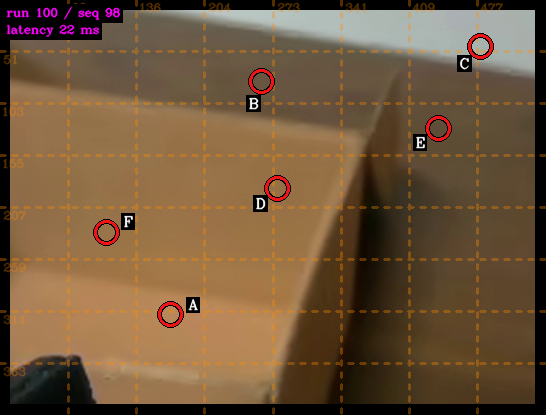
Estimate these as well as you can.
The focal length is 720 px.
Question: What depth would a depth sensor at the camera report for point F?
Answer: 361 mm

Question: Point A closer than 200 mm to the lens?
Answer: No

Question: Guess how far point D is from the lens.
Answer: 321 mm

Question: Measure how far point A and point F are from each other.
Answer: 48 mm

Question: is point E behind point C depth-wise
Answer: No

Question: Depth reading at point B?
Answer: 568 mm

